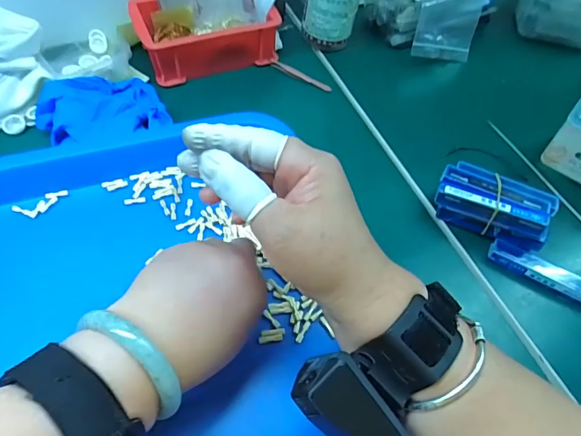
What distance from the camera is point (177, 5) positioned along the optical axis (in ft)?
1.54

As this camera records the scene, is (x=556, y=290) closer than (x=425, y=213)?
Yes

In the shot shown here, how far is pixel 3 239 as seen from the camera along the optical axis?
349 millimetres

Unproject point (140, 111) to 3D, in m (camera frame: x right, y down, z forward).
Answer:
(-0.145, -0.104, 0.414)

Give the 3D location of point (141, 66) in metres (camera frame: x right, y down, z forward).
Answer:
(-0.161, -0.165, 0.459)

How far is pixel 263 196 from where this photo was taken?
20.4cm

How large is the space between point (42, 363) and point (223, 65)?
1.212ft

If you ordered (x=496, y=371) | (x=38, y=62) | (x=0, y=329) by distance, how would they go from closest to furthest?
(x=496, y=371) → (x=0, y=329) → (x=38, y=62)

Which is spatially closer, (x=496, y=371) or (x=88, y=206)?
(x=496, y=371)

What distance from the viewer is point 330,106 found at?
18.35 inches

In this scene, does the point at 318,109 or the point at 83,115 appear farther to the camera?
the point at 318,109

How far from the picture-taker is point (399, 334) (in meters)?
0.21

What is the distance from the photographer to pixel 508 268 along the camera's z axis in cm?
34.7

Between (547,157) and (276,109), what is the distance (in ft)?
0.95

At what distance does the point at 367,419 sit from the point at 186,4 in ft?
1.50

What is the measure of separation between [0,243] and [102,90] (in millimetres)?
172

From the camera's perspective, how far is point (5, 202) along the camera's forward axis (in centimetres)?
36.3

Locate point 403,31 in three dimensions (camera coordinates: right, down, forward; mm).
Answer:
(141, -233, 513)

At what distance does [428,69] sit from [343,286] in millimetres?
422

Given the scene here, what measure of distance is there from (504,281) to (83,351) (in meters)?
0.31

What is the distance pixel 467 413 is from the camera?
209mm

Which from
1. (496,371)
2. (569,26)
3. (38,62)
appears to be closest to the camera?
(496,371)

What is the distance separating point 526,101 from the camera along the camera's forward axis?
60.9 centimetres
